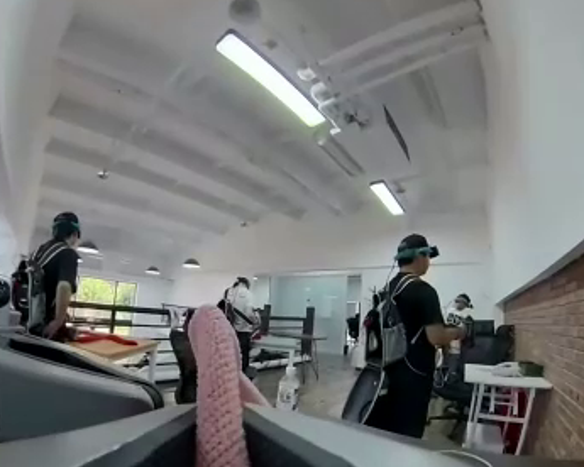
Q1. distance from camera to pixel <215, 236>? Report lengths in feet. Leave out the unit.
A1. 18.8

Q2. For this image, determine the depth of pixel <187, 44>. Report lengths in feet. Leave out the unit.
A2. 6.6

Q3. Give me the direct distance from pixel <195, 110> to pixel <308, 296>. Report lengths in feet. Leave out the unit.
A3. 14.7

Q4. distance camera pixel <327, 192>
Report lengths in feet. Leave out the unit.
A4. 16.9

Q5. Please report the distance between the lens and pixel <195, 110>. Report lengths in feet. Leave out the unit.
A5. 9.2

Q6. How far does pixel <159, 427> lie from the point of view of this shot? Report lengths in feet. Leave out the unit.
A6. 0.2

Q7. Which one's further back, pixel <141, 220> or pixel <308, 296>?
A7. pixel <308, 296>

